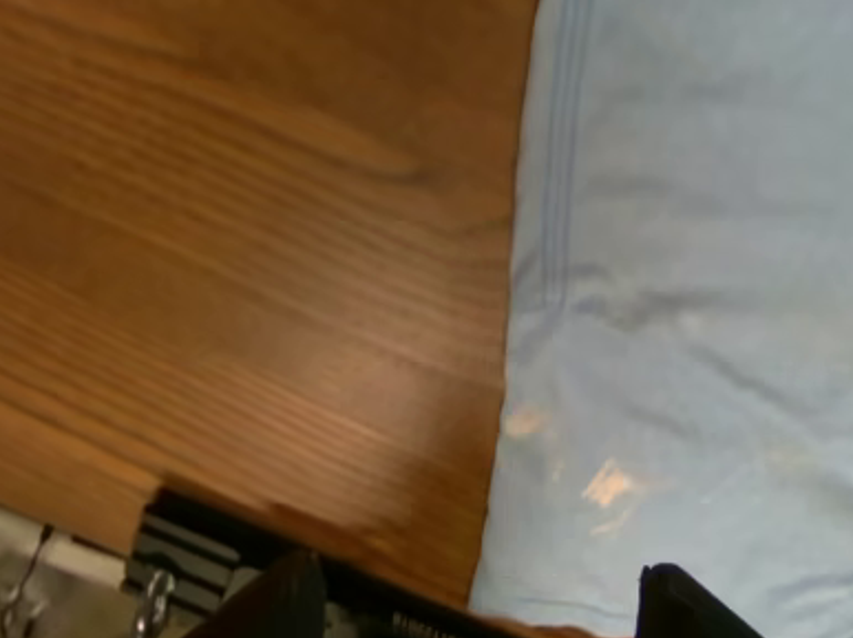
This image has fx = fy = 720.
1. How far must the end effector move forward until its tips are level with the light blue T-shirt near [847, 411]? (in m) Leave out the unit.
0.180
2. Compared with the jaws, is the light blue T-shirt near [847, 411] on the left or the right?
right
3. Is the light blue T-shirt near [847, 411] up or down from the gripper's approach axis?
down
